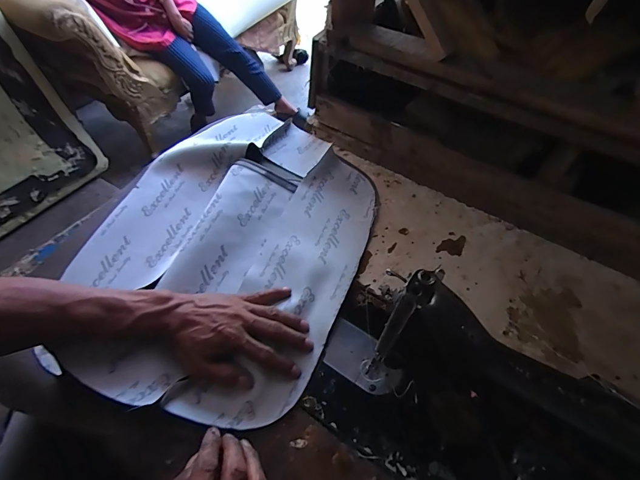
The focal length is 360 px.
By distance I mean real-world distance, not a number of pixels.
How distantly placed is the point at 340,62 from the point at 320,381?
21.32 inches

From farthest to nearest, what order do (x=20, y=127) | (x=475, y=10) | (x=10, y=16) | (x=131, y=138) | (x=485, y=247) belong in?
1. (x=131, y=138)
2. (x=20, y=127)
3. (x=10, y=16)
4. (x=475, y=10)
5. (x=485, y=247)

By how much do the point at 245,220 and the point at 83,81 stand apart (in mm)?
1535

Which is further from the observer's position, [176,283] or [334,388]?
[176,283]

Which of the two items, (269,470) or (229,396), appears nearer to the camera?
(269,470)

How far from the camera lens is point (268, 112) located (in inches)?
29.70

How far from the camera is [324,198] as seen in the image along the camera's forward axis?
0.617 m

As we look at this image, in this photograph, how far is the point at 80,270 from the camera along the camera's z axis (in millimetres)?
499

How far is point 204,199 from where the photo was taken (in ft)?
1.986

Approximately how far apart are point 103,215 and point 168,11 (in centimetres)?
139.7

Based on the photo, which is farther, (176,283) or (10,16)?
(10,16)

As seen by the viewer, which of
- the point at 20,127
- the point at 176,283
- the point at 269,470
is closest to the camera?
the point at 269,470

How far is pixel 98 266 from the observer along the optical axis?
0.512 m

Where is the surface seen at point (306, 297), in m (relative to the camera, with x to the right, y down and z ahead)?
(-0.018, 0.078, 0.492)

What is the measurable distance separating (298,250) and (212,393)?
0.740ft

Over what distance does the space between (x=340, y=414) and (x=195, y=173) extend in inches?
17.81

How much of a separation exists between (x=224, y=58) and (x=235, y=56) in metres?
0.058

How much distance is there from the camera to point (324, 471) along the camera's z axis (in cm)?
37.7

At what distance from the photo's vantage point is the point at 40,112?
131.5 cm

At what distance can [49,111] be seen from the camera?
1331mm

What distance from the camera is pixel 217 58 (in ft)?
5.717

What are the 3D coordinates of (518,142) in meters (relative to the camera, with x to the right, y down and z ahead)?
(0.358, -0.175, 0.652)

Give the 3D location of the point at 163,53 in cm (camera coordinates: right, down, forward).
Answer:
(-68.5, -81.3, 157.6)
